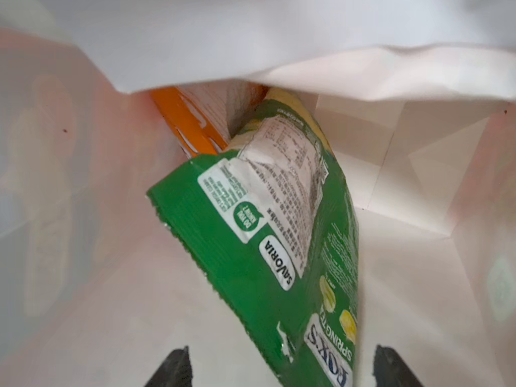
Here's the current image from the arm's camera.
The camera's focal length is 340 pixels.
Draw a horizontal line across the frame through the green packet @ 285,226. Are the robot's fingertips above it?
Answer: no
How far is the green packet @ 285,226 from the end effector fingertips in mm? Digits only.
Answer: 47
